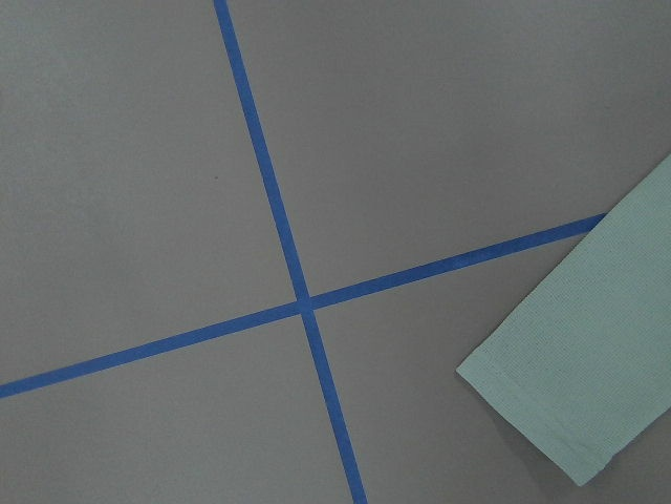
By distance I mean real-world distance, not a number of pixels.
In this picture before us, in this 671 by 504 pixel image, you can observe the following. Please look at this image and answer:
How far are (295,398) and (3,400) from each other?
0.749 feet

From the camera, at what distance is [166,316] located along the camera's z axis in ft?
1.22

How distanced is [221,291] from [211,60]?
178 millimetres

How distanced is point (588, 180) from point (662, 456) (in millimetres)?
204

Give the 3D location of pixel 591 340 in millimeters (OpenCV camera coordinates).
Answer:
(183, 61, 349)

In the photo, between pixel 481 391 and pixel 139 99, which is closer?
pixel 481 391

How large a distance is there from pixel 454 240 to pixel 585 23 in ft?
0.62

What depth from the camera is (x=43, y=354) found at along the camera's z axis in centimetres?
37.6

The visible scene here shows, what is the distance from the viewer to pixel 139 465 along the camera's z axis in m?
0.37

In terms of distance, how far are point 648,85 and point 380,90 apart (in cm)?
19.7

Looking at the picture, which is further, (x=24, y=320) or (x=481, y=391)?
(x=24, y=320)

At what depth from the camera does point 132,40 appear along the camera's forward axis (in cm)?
38.1

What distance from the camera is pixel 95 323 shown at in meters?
0.38

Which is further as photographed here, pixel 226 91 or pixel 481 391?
pixel 226 91

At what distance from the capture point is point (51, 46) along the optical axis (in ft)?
1.26

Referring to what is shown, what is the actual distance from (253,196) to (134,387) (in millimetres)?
171

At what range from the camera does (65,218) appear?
37.9 centimetres

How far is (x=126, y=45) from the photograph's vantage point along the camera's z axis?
381 mm

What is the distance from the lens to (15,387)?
377mm

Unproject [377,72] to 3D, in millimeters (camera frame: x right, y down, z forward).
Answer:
(32, -137, 368)

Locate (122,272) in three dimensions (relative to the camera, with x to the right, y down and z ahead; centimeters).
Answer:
(-16.4, 1.4, 37.5)
